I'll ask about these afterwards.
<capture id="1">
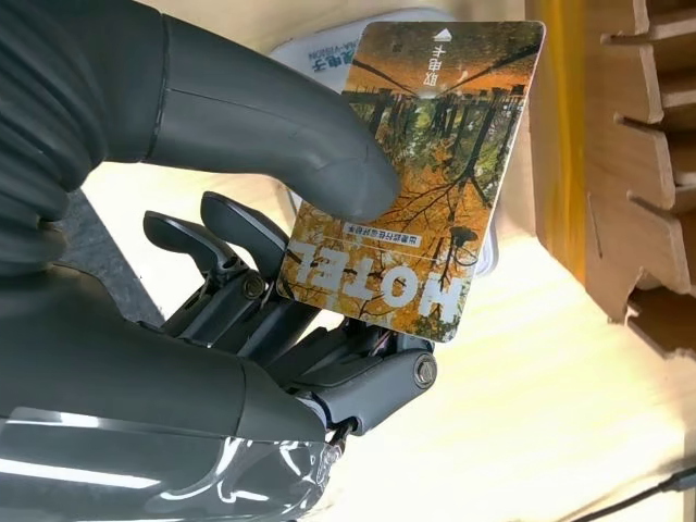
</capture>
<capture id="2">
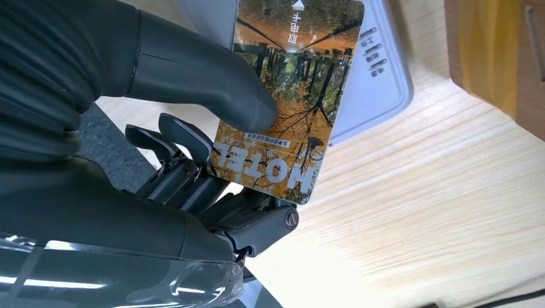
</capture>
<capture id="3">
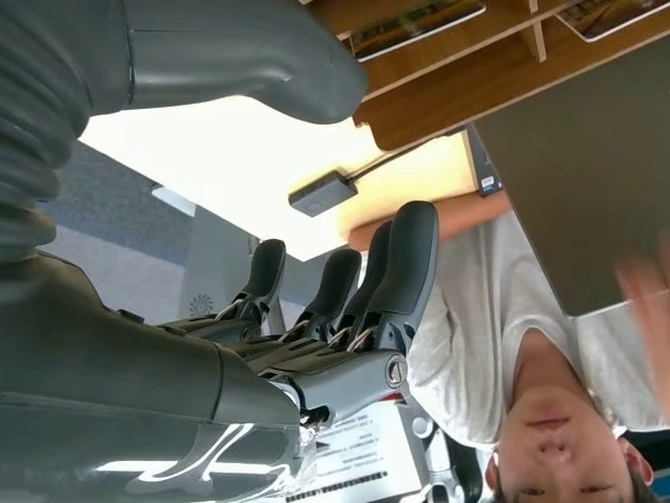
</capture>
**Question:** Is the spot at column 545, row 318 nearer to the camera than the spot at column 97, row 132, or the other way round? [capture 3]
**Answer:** The spot at column 97, row 132

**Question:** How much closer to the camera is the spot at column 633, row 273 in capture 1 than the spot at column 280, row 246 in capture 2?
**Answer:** 97 mm

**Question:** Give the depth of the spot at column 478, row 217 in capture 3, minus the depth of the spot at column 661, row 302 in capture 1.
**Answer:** 479 mm

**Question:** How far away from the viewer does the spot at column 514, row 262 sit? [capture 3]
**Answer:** Approx. 632 mm

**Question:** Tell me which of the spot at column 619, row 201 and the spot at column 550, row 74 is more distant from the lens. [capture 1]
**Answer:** The spot at column 550, row 74

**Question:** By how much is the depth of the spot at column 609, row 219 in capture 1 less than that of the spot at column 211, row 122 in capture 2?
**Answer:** 34 mm

